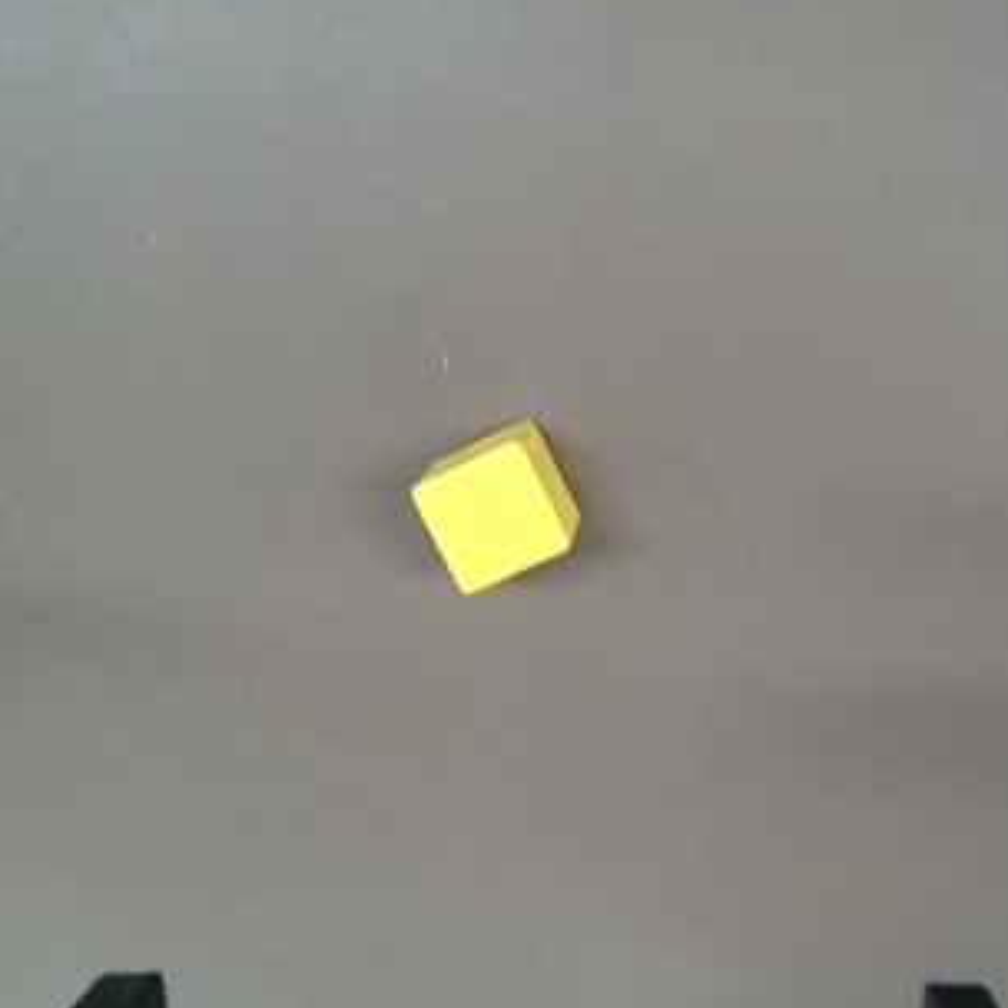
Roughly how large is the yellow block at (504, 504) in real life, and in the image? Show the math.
Actual size ≈ 5.6 cm
Endpoints: (435, 537), (560, 478)
Size in the image = √((560 - 435)² + (537 - 478)²) = 138 px
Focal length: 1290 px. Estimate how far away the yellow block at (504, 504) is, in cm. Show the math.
Distance = focal length · actual size / size in the image = 1290 · 5.6 / 138 = 52.3 cm
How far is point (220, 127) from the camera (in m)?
0.526
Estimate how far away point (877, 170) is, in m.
0.521
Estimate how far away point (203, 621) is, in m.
0.584
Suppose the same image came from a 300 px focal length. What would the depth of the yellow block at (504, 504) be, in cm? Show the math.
Distance = focal length · actual size / size in the image = 300 · 5.6 / 138 = 12.2 cm
